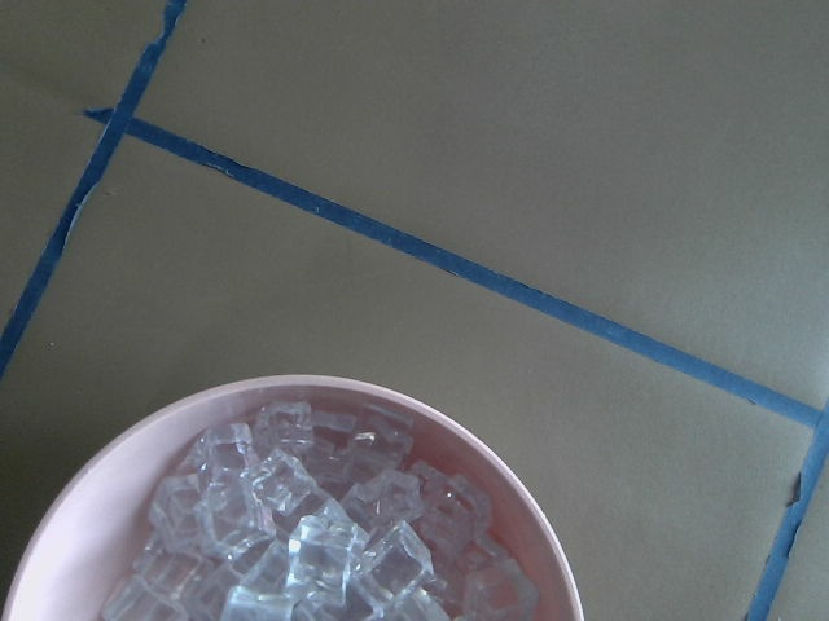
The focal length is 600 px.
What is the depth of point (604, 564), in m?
0.307
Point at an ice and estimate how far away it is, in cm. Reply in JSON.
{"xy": [499, 594], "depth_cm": 24.6}
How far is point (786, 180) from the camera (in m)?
0.323
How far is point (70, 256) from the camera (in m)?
0.311
